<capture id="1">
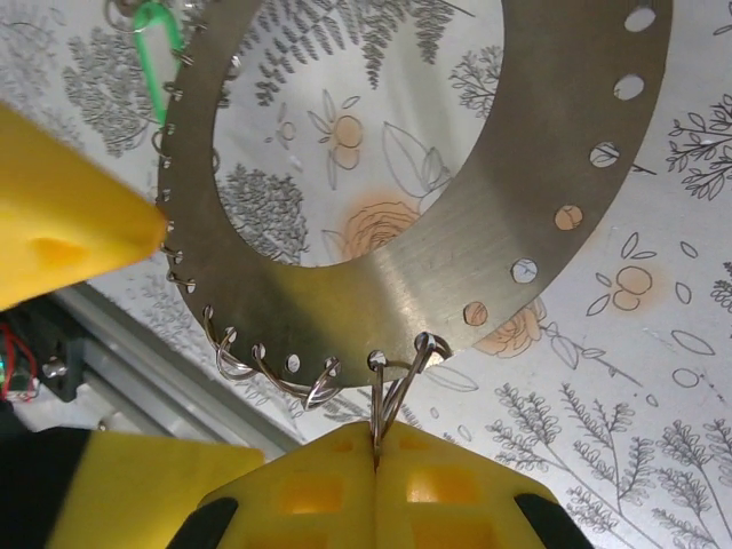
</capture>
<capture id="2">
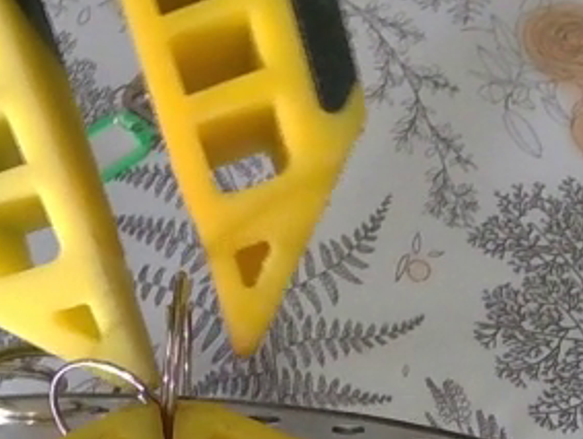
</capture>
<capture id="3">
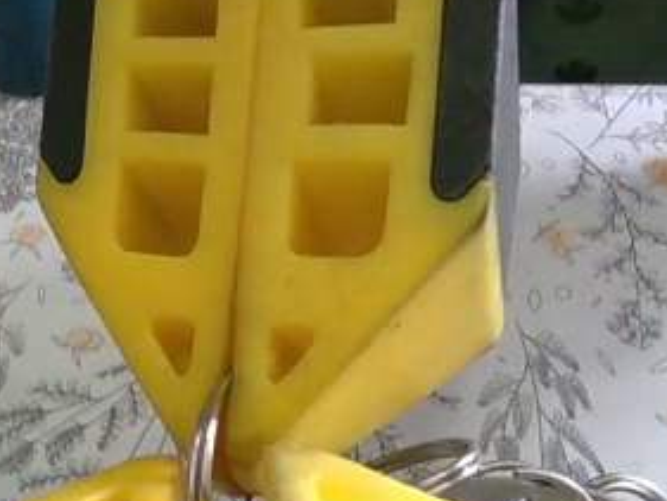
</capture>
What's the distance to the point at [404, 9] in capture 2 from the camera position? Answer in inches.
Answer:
12.8
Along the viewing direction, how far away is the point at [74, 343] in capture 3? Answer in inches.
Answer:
13.0
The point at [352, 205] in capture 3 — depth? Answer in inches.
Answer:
3.9
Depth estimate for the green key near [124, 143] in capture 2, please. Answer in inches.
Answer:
11.2
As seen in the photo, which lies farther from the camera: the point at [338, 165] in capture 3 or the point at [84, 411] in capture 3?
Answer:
point at [84, 411] in capture 3
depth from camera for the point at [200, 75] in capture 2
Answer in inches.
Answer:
4.1
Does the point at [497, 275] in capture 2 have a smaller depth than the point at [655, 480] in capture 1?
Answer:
no
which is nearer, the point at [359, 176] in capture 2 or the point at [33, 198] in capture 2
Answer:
point at [33, 198] in capture 2
